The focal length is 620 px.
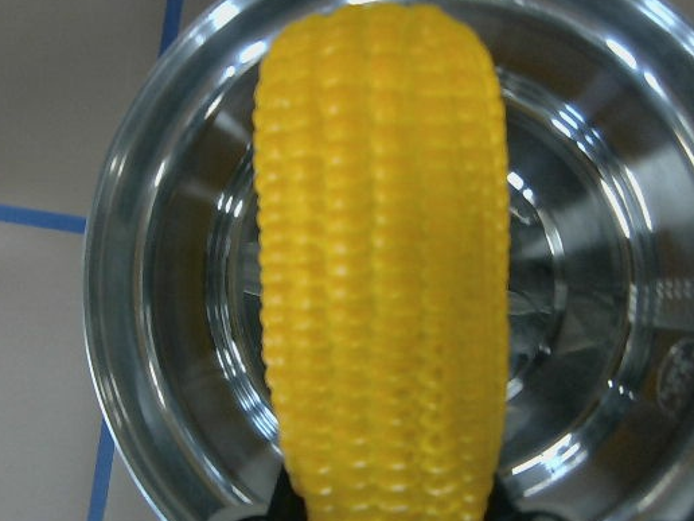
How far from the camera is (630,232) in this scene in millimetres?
272

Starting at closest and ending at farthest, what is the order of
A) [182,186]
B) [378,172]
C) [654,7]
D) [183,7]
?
[378,172] < [654,7] < [182,186] < [183,7]

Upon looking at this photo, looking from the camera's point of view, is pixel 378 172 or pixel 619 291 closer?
pixel 378 172

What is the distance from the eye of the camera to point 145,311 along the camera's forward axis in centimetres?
25.8

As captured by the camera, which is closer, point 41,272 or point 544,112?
point 544,112

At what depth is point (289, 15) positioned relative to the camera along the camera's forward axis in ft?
0.81

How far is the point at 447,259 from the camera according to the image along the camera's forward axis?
0.12 meters

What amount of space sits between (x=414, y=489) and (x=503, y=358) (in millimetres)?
31

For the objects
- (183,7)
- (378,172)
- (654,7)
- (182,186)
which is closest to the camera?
(378,172)

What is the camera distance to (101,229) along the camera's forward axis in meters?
0.24

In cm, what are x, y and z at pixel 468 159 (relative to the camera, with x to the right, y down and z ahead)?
(2.3, -1.9, 11.9)

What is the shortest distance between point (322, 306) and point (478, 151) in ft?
0.14

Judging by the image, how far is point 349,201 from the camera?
118mm

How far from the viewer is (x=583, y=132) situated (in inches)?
10.76

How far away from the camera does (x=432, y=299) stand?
0.12m

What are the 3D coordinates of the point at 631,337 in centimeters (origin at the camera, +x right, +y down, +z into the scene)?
(12.4, 3.3, 27.4)

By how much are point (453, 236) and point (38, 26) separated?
0.36 m

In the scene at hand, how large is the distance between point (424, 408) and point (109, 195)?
0.17m

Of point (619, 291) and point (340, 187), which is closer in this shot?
point (340, 187)

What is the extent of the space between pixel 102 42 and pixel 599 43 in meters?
0.29

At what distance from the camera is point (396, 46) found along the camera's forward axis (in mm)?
119

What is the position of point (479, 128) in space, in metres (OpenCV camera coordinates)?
(0.026, -0.026, 0.121)

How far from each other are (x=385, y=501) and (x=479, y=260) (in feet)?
0.17
